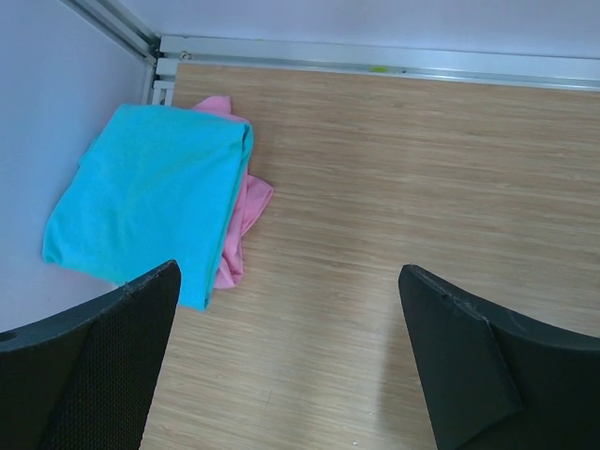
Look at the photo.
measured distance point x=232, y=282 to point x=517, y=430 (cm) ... 34.6
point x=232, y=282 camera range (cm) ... 40.0
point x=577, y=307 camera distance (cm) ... 35.6
